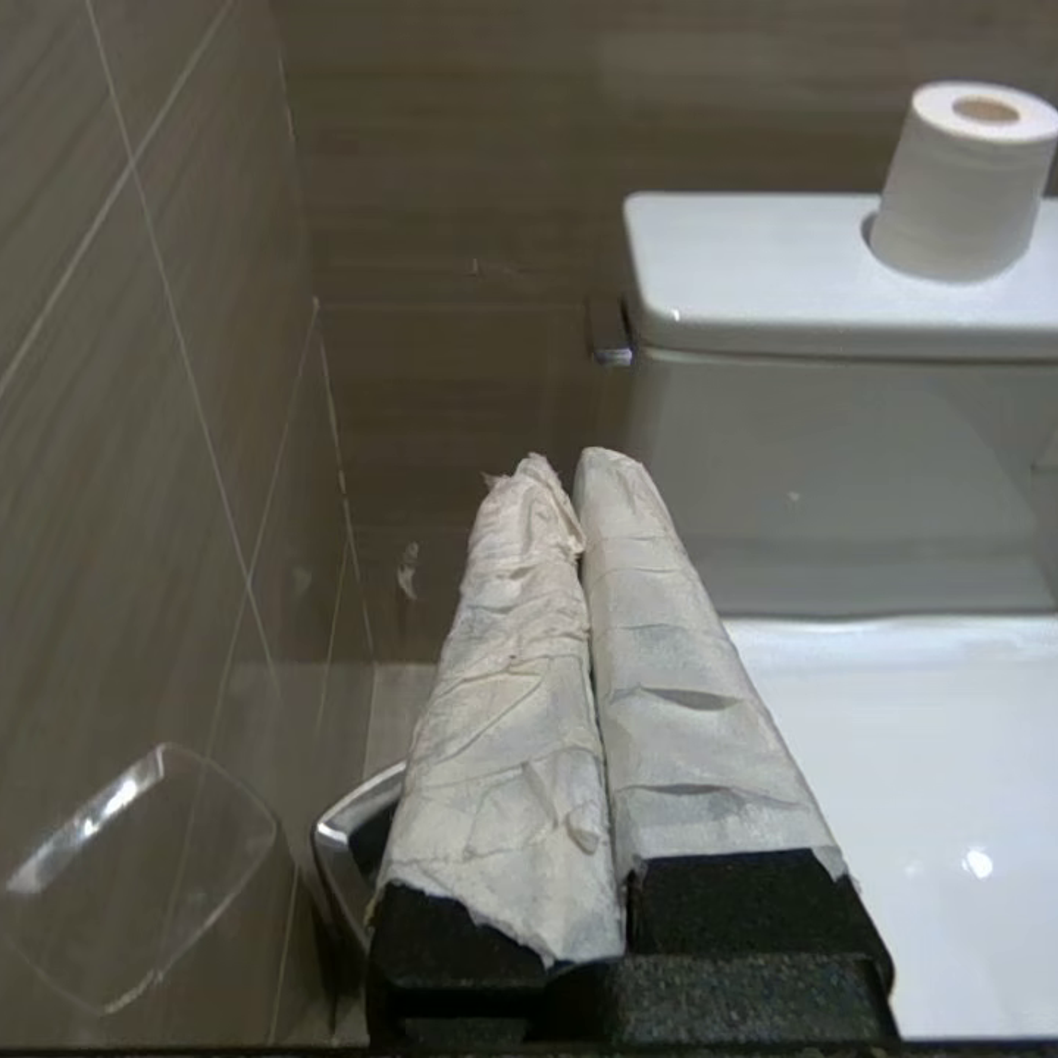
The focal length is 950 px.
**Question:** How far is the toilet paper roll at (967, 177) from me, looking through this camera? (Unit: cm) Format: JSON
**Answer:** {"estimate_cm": 59.7}

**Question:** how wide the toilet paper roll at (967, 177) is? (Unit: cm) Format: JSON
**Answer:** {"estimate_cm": 10.2}

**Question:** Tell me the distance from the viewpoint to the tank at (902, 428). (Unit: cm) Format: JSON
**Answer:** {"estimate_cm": 66.7}

